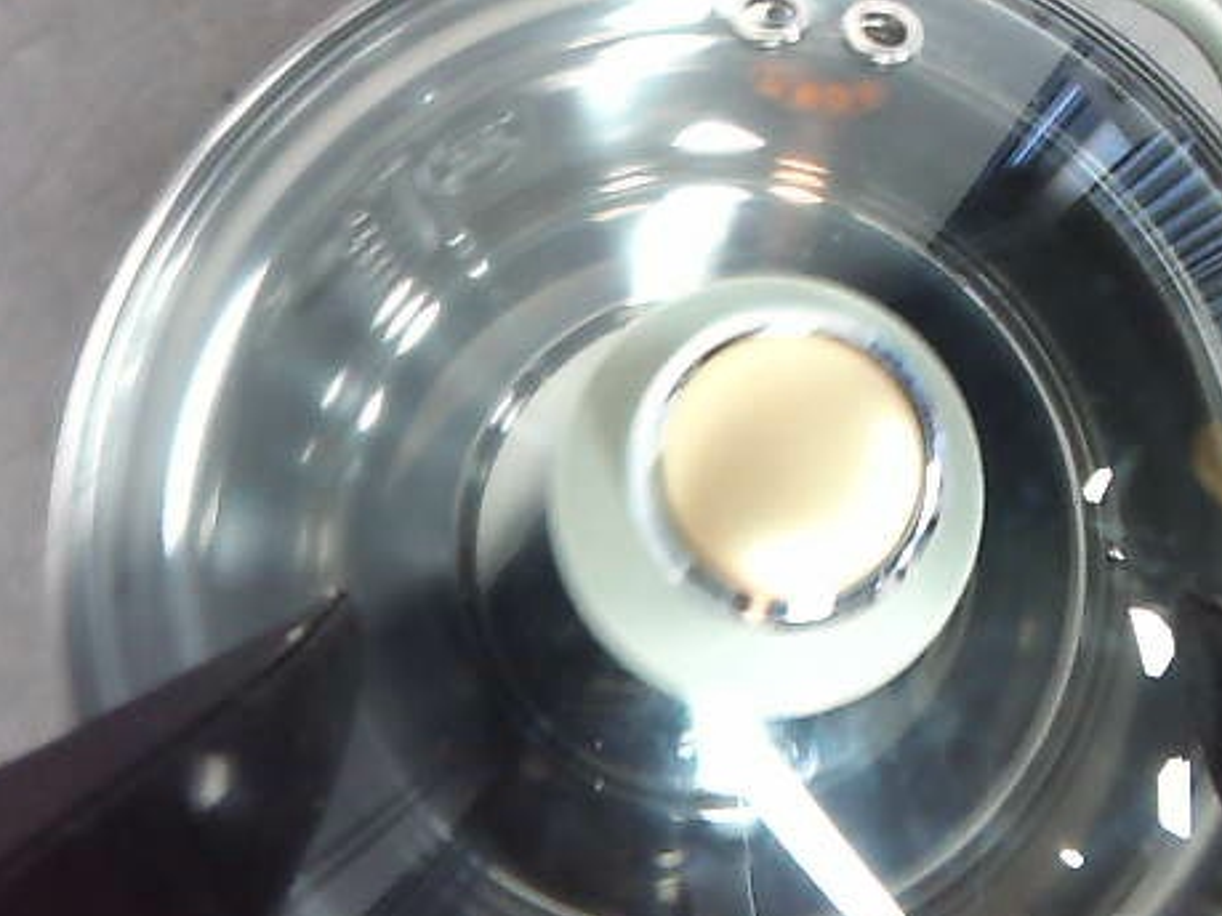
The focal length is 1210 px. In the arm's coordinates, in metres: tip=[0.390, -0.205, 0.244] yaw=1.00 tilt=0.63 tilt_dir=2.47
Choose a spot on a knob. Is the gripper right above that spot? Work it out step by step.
Knob: at (786, 485)
Spot straight below the gripper: (746, 652)
Offset right in the image ≈ 0.005 m
Offset up in the image ≈ 0.022 m
Image right, in the arm's axes = (cos(yaw), sin(yaw)) = (cos(1.00), sin(1.00)) = (0.540, 0.841)
Image up, in the arm's axes = (-sin(yaw), cos(yaw)) = (-0.841, 0.540)
Move = offset right × image right + offset up × image up = 0.005 × (0.540, 0.841) + 0.022 × (-0.841, 0.540) = (-0.016, 0.016) m
Goal = tip + move = (0.390, -0.205) + (-0.016, 0.016) = (0.374, -0.189) m
Length of the move = √((-0.016)² + 0.016²) = 0.023 m
Lined up (within 0.02 m)? 0.023 ≥ 0.02, so no
